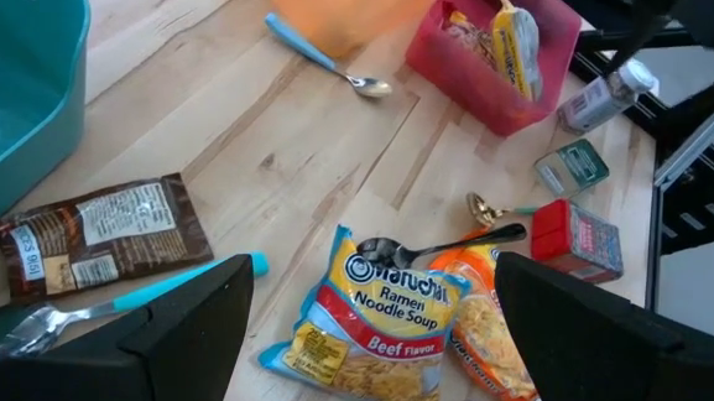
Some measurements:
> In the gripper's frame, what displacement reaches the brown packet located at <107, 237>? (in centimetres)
17.1 cm left, 6.3 cm down, 15.2 cm forward
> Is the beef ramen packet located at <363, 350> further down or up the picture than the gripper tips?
down
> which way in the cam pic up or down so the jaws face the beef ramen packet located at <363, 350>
down
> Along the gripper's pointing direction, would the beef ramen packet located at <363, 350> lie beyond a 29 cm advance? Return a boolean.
false
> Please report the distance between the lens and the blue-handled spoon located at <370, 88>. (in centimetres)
~44.2 cm
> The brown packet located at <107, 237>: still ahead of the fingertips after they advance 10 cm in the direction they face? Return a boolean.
true
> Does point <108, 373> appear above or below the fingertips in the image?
below
